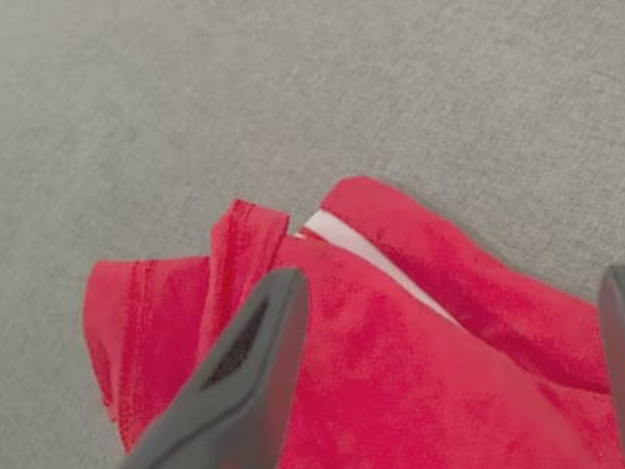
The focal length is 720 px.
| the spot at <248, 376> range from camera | 3.4 inches |
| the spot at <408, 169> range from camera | 12.1 inches |
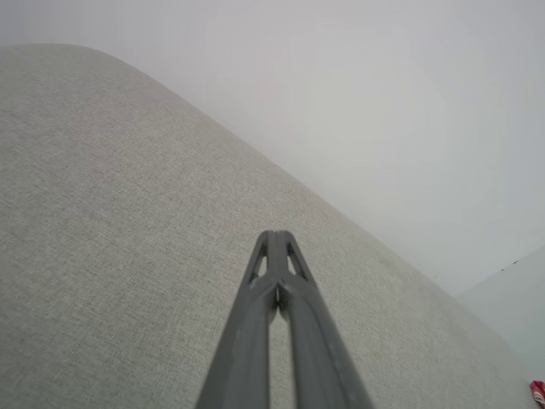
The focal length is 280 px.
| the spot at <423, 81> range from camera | 20.0 inches |
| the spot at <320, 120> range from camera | 22.6 inches |
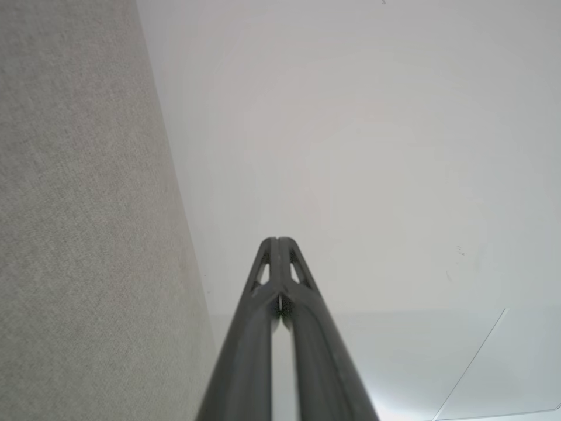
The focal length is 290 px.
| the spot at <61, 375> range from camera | 6.9 inches |
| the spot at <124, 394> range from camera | 9.2 inches |
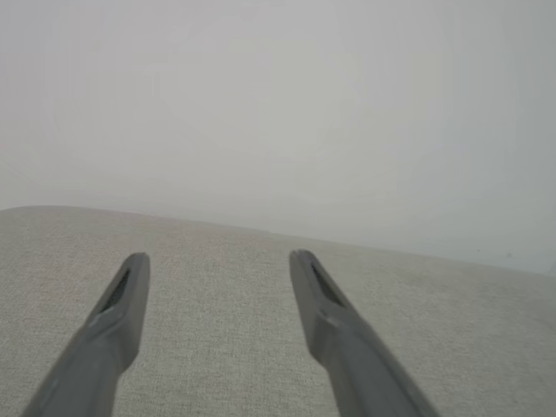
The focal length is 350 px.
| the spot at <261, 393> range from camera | 9.7 inches |
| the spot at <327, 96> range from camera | 23.1 inches |
